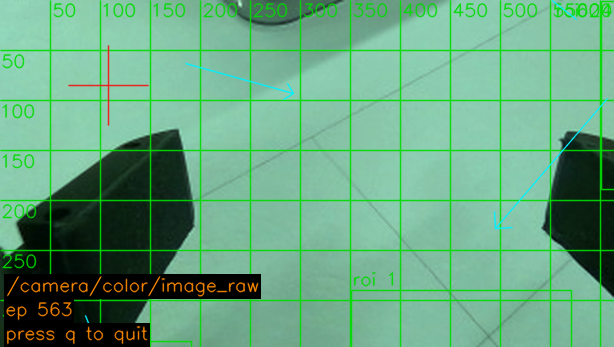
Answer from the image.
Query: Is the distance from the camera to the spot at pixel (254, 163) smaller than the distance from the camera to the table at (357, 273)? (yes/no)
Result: no
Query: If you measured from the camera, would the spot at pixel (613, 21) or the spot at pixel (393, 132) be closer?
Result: the spot at pixel (393, 132)
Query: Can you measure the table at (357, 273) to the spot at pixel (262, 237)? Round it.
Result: 0.03 metres
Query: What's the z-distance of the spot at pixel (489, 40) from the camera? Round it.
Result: 0.19 metres
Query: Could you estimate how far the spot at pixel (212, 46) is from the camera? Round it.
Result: 0.19 metres
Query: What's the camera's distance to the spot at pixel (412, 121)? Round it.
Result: 0.17 metres
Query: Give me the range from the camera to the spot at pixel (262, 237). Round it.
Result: 0.14 metres
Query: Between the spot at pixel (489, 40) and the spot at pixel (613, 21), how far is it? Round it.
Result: 0.07 metres
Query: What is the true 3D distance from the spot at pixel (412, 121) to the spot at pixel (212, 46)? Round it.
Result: 0.10 metres
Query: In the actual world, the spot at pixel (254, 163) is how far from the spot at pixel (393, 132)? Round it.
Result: 0.06 metres
